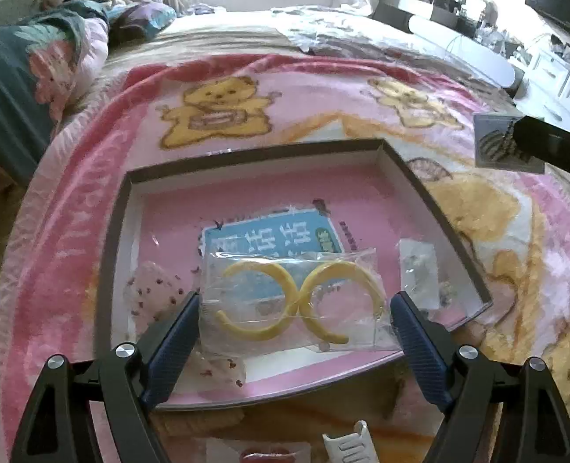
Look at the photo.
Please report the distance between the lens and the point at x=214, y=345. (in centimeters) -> 10.3 centimeters
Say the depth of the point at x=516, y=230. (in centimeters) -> 27.2 centimeters
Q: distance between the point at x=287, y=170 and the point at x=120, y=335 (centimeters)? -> 23.7 centimeters
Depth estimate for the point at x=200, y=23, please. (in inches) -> 36.3 inches
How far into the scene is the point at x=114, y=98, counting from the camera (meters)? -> 0.384 meters
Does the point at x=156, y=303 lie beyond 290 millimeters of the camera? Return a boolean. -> false
